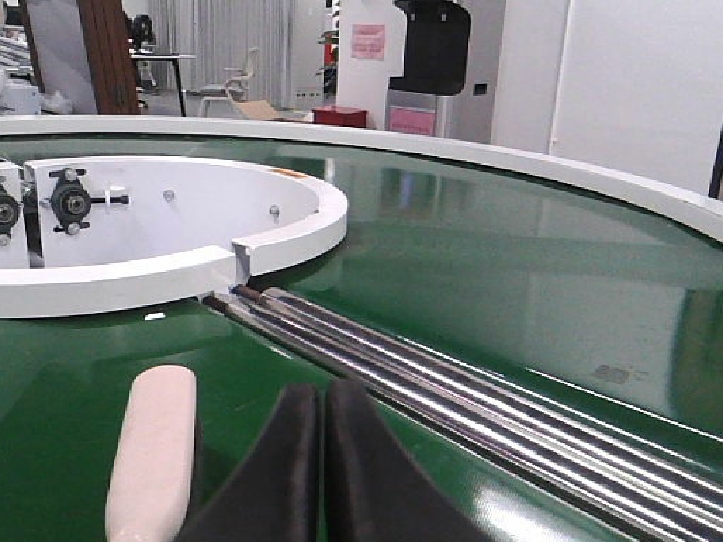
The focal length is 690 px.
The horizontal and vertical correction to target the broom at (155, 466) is 74 millimeters left and 137 millimeters down.
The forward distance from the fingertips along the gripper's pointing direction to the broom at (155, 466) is 169 millimeters.
